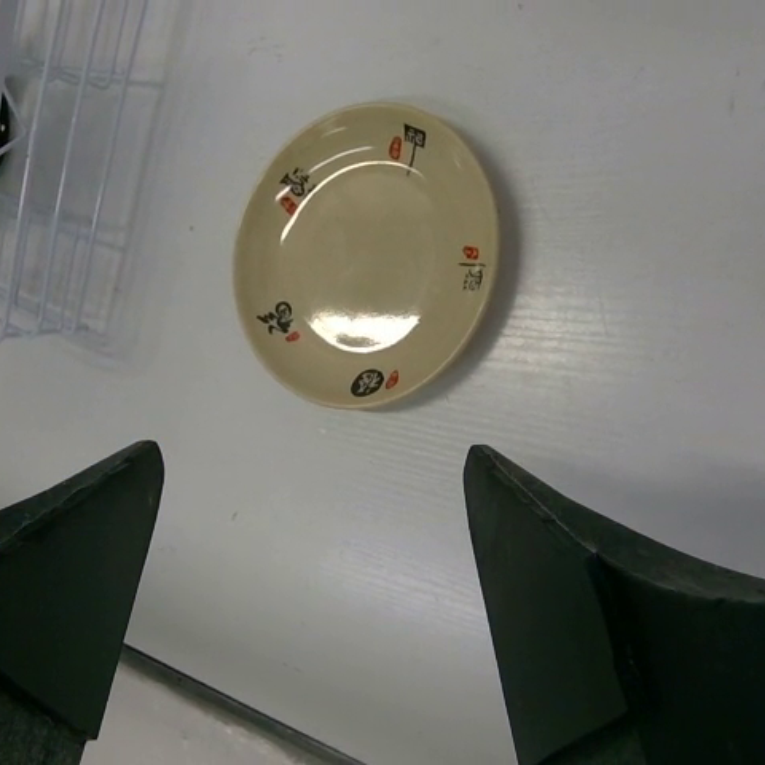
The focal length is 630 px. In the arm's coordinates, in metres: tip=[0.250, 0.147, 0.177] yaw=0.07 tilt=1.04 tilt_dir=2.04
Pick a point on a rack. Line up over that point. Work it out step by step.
Rack: at (27, 258)
Where the gripper would land: (521, 434)
Error right in the image ≈ -0.382 m
Error up in the image ≈ 0.128 m
Image right, in the arm's axes = (cos(yaw), sin(yaw)) = (cos(0.07), sin(0.07)) = (0.998, 0.070)
Image up, in the arm's axes = (-sin(yaw), cos(yaw)) = (-0.070, 0.998)
Move = error right * image right + error up * image up = -0.382 * (0.998, 0.070) + 0.128 * (-0.070, 0.998) = (-0.390, 0.101) m
Target = tip + move = (0.250, 0.147) + (-0.390, 0.101) = (-0.140, 0.248) m
Distance to move = sqrt((-0.390)^2 + 0.101^2) = 0.403 m
Lined up to begin with (within 0.02 m)? 0.403 >= 0.02, so no
